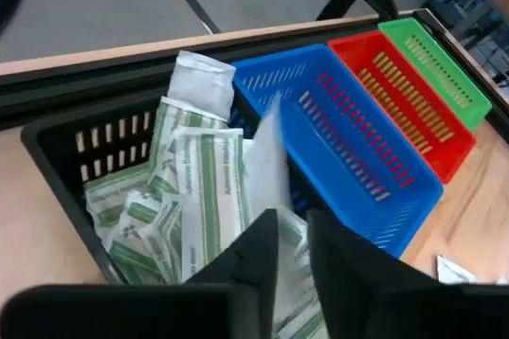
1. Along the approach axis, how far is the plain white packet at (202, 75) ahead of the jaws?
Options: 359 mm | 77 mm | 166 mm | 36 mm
77 mm
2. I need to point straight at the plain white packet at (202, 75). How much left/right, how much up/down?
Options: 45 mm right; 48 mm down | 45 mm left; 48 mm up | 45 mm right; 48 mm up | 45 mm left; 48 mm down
45 mm left; 48 mm up
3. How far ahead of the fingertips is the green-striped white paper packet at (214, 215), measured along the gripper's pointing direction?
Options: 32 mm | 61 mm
32 mm
